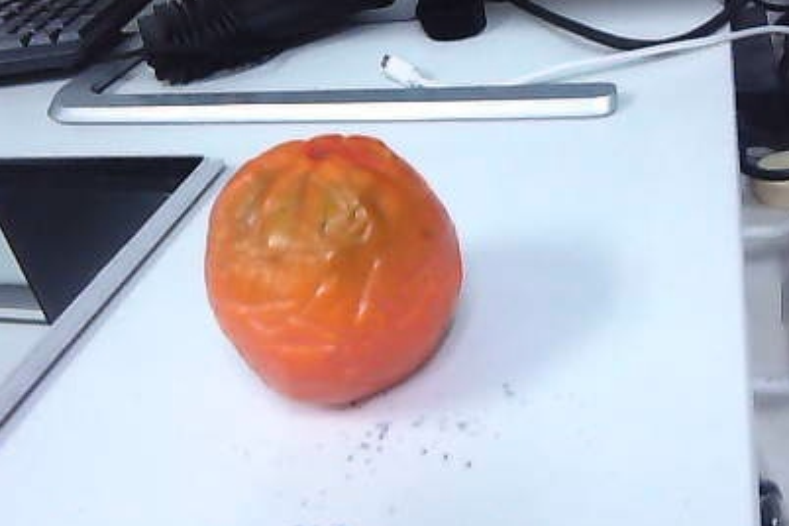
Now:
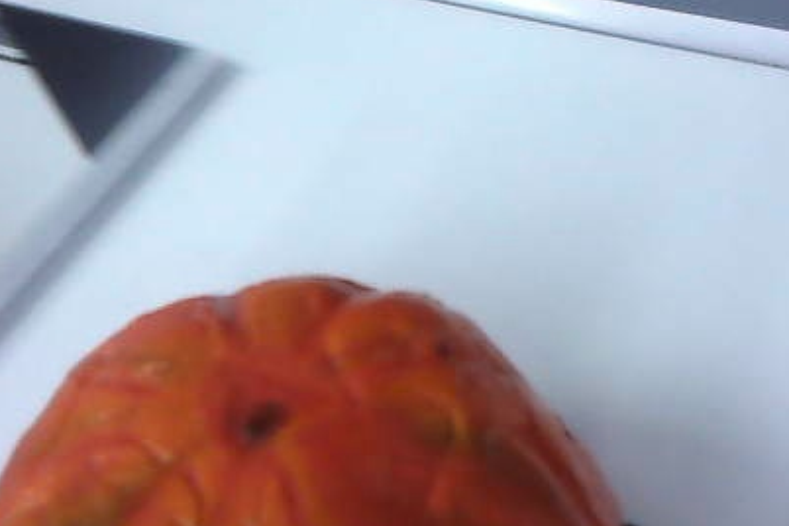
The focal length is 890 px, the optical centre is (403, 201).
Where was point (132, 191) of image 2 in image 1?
[187, 220]
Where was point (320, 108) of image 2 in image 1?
hidden
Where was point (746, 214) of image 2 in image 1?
[511, 172]
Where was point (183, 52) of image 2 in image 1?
[200, 160]
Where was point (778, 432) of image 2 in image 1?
[528, 237]
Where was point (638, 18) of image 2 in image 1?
[451, 108]
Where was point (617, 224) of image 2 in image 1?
[450, 186]
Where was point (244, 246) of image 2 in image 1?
hidden
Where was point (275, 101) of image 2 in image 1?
hidden
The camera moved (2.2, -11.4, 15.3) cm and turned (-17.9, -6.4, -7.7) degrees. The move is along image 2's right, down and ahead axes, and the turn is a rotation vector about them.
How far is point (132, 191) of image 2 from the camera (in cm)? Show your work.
Match in image 1: (187, 220)
Lens distortion: small
With the camera's turn undone = (187, 220) rotated by (17.9, 6.4, 7.7) degrees = (301, -86)
Disparity in y = -86 − 191 = -277 px
Pixels from centre = -86 − 201 = -287 px
Depth = (focal length × move down − pixels from centre × move ahead) ÷ disparity = (890 × (-11.4) − (-287) × 15.3) ÷ (-277) = (-10146 − (-4391.1)) ÷ (-277) = -5754.9 ÷ (-277) = 20.8 cm
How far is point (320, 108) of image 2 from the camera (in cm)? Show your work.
Match in image 1: hidden, so can't triangulate
Estimated depth ≈ 22.0 cm
